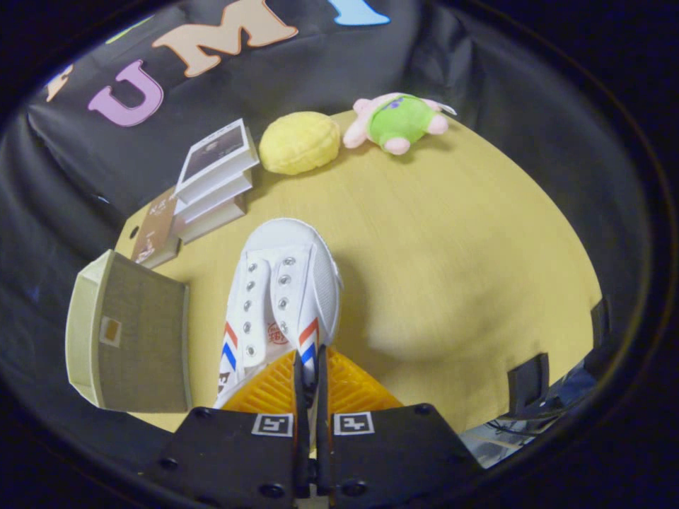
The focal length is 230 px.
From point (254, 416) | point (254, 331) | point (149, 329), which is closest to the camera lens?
point (254, 416)

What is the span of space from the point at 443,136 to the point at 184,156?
852 millimetres

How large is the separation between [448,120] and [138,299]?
0.756m

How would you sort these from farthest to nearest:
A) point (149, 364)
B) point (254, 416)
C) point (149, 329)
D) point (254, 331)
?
point (149, 329), point (149, 364), point (254, 331), point (254, 416)

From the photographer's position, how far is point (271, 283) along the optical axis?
15.5cm

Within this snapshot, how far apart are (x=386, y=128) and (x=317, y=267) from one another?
1.103 ft

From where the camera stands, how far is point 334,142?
15.09 inches

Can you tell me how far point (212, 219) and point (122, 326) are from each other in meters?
0.289

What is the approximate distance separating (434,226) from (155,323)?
0.447 meters

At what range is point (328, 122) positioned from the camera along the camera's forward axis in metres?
0.372

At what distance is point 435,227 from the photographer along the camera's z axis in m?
0.311

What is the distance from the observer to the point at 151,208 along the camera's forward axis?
50.7 cm

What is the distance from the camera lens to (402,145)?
345 mm

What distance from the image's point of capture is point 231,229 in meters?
0.407

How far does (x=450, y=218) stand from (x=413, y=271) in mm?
114

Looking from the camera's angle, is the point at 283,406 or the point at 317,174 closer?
the point at 283,406

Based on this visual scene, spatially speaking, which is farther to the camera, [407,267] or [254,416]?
[407,267]

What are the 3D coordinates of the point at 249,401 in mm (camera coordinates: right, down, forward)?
(-38, 75, 77)

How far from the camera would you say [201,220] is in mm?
398

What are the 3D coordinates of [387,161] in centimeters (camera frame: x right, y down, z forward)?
(9.5, -20.1, 40.2)

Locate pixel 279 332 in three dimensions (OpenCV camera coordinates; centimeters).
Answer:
(-3.8, 5.8, 13.9)

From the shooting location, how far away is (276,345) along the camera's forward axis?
0.135 m

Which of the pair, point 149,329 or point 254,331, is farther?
point 149,329
